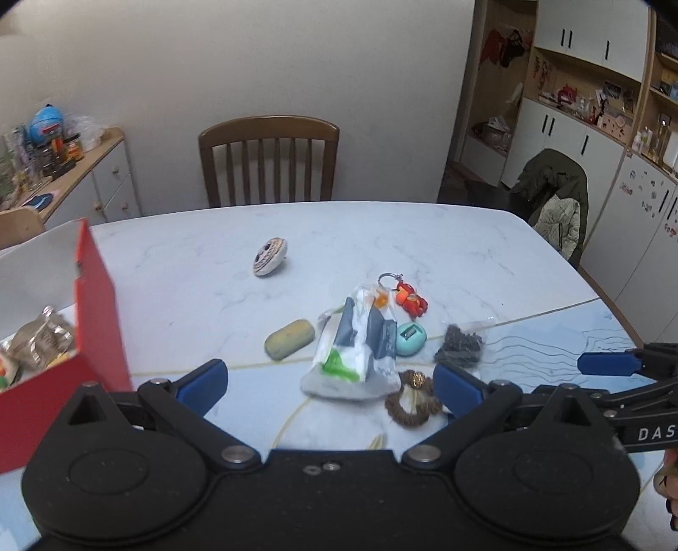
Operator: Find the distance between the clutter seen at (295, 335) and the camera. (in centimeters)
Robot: Depth: 30.5 cm.
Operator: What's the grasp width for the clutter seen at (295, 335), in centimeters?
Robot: About 2.6 cm.
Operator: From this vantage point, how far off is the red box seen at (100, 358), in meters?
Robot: Looks like 0.189 m.
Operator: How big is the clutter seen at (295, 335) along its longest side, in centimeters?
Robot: That's around 5.4 cm.
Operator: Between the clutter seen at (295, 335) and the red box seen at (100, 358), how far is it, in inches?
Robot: They're about 7.2 in apart.
